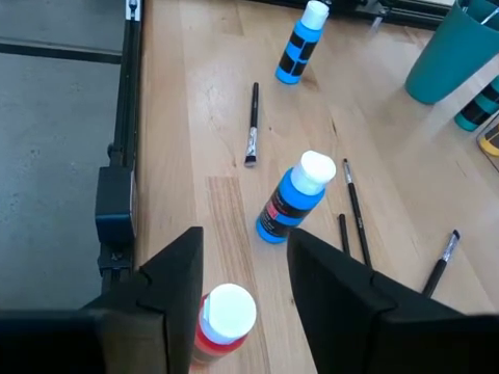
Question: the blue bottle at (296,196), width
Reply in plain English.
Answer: Something like 31 millimeters.

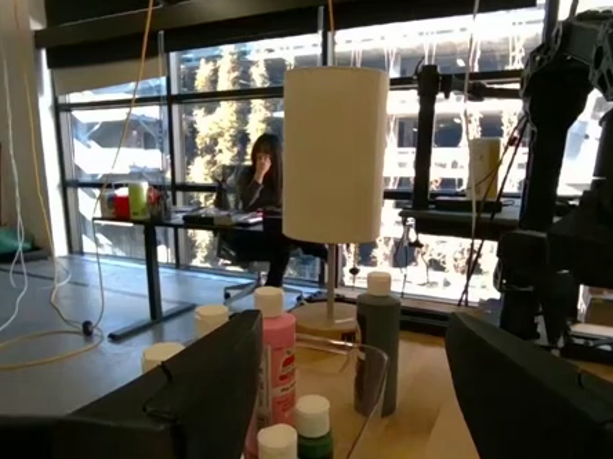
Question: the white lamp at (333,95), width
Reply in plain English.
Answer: Something like 147 millimeters.

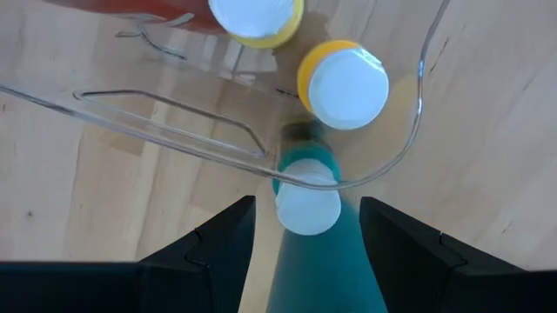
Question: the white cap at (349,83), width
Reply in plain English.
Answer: Something like 27 millimeters.

